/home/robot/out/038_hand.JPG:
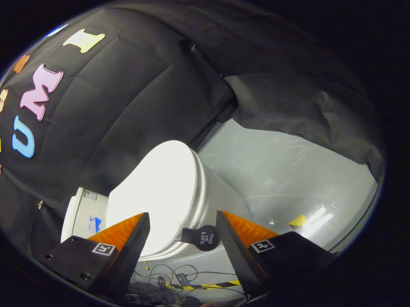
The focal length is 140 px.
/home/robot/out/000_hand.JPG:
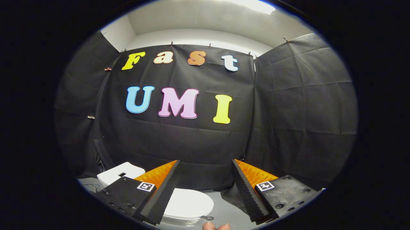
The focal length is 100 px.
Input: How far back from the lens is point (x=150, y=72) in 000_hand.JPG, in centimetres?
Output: 88.5 centimetres.
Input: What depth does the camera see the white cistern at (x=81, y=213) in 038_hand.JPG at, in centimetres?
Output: 33.8 centimetres.
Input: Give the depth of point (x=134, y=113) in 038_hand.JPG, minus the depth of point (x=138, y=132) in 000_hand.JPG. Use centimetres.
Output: -18.7 centimetres.
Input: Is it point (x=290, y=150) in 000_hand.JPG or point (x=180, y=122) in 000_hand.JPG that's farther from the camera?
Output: Point (x=180, y=122) in 000_hand.JPG.
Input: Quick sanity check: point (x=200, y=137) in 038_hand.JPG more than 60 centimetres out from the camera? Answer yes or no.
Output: Yes.
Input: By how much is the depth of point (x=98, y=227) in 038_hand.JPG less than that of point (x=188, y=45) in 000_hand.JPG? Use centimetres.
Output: 60.3 centimetres.
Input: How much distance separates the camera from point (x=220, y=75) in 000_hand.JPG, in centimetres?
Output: 100.9 centimetres.
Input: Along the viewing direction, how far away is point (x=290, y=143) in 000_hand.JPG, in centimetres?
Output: 58.3 centimetres.
